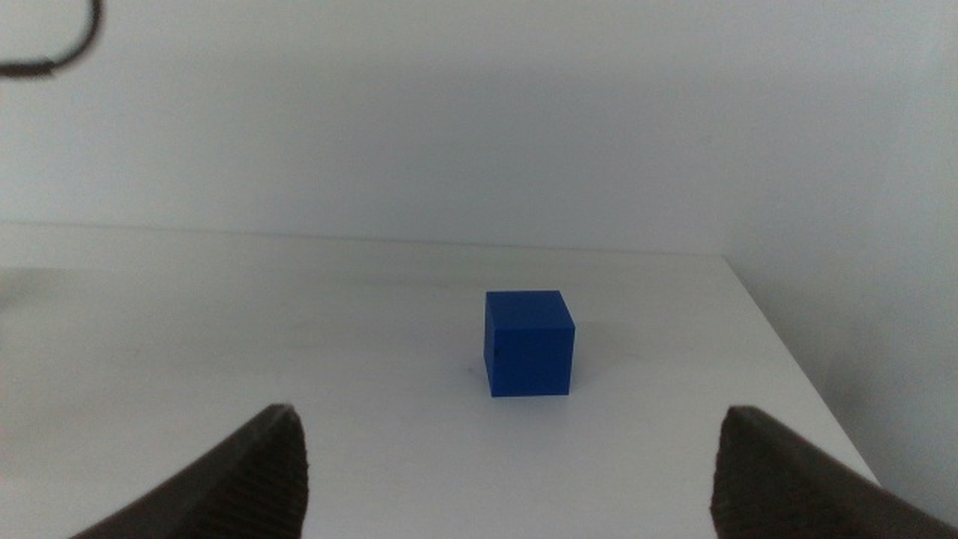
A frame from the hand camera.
[INFO] finger-to-blue cube at pixel 530,328 gap: 29.2 cm
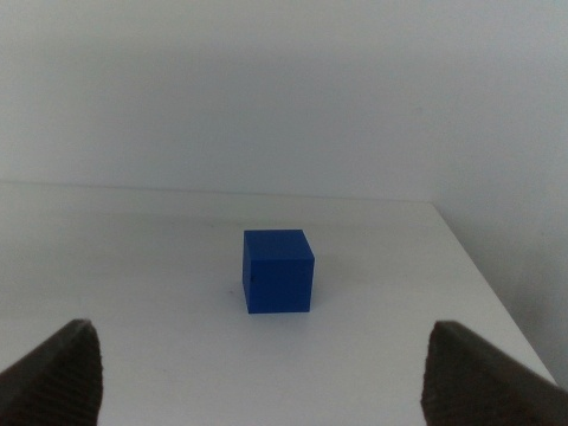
[INFO] finger-to-blue cube at pixel 278,256 gap: 29.7 cm
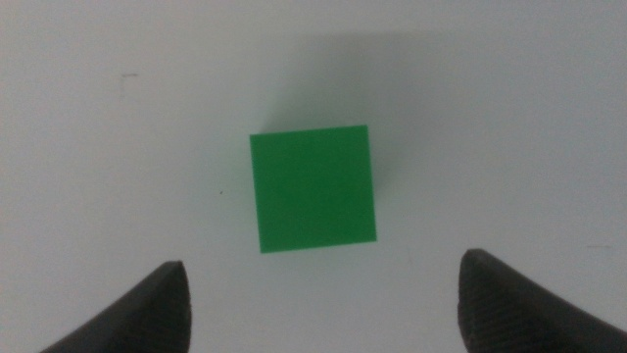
[INFO] finger-to-green cube at pixel 312,162 gap: 6.8 cm
